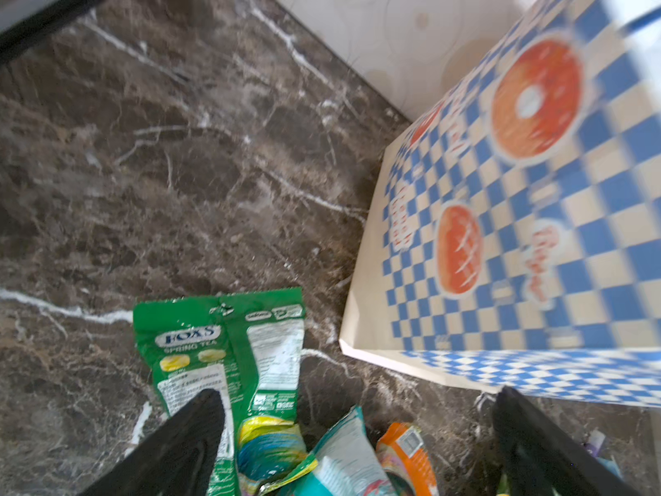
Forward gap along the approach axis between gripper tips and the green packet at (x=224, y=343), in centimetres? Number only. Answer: 9.6
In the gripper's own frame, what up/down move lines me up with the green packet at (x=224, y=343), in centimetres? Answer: down 6.9
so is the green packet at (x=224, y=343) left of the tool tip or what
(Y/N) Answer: Y.
